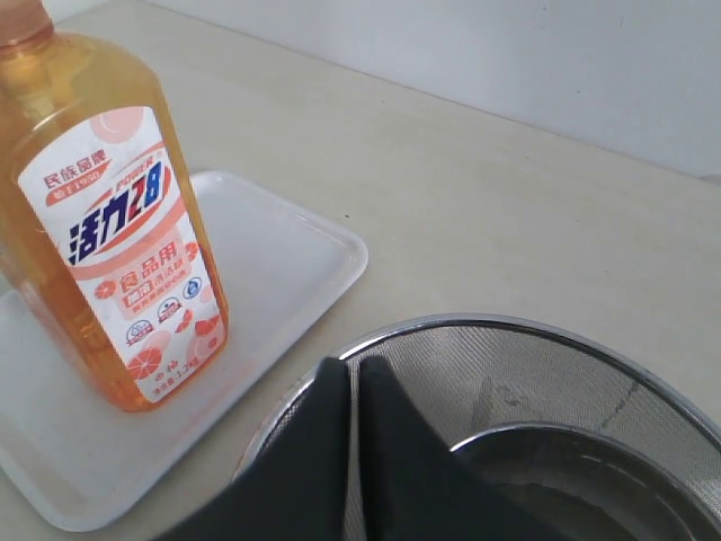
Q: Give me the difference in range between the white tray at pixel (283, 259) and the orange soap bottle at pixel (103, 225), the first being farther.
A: approx. 18.2 cm
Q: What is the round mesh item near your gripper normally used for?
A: It is normally used for draining or rinsing food.
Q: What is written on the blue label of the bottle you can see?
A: The bottle's label is mainly white and pink, not blue, and its large lettering reads 活力28.
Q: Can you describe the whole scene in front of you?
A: I see a pale tabletop with a white tray on the left and a bottle of orange liquid standing on it. To the right is a round metal mesh basket with another round metal container inside it. My dark gripper fingers reach in from the bottom of the view.
